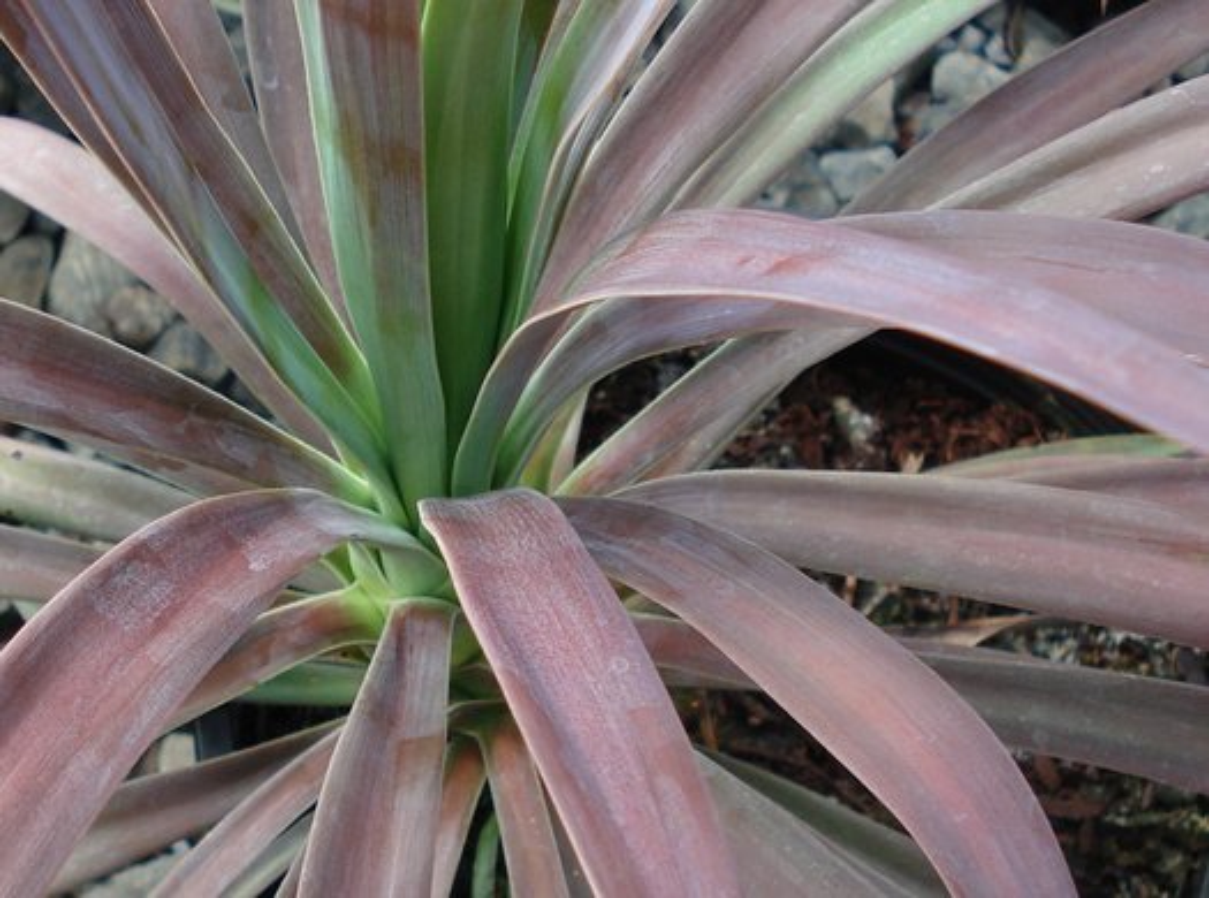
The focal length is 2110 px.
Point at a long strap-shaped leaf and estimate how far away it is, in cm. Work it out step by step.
Position in the image: (701, 411)
Edges: (569, 493), (862, 332)
Size in the image = √((862 - 569)² + (493 - 332)²) = 334 px
Actual size ≈ 10.3 cm
Distance from the camera = focal length × actual size / size in the image = 2110 × 10.3 / 334 = 65.1 cm
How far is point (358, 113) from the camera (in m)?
0.513
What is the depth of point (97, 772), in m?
0.466
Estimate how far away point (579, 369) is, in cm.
55.5
